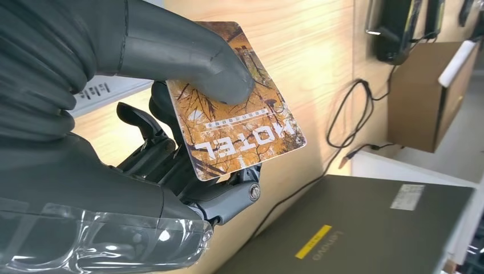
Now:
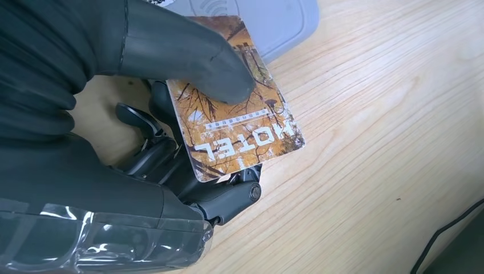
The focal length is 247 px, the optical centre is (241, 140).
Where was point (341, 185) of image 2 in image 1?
hidden
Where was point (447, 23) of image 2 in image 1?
[289, 59]
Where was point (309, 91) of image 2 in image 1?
hidden
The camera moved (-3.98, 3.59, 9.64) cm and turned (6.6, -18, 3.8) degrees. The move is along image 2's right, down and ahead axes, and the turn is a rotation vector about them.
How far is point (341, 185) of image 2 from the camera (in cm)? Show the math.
Same point in image 1: hidden, so can't triangulate
Estimated depth ≈ 23.7 cm
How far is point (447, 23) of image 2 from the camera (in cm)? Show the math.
Same point in image 1: (289, 59)
Lens distortion: small
Without the rotation = (289, 59) rotated by (-6.6, 18, -3.8) degrees = (369, 76)
Disparity in x = 369 - 447 = -78 px
Pixels from centre = 369 - 241 = 128 px
Depth = (focal length × move right - pixels from centre × move ahead) / disparity = (247 × (-3.98) - 128 × 9.64) / (-78) = (-983.06 - 1233.92) / (-78) = -2216.98 / (-78) = 28.4 cm
